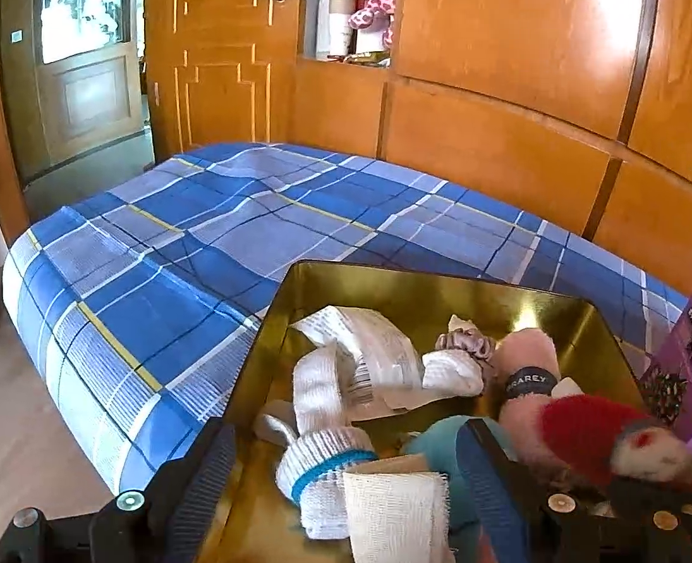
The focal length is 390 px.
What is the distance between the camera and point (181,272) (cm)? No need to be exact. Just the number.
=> 37
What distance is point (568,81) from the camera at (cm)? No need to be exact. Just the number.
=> 44
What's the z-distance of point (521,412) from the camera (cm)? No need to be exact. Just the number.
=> 23
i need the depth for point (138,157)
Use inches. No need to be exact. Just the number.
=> 106
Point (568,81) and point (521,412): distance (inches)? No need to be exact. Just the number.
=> 19
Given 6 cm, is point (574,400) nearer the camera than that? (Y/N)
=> N
